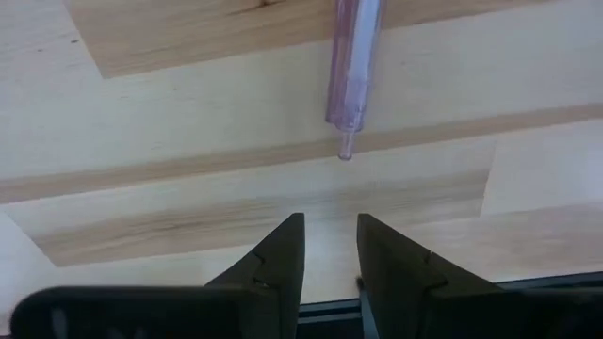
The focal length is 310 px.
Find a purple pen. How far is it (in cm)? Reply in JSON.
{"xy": [353, 65], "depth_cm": 10.2}
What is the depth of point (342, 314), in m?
0.19
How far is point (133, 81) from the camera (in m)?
0.10
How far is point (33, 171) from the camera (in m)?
0.12
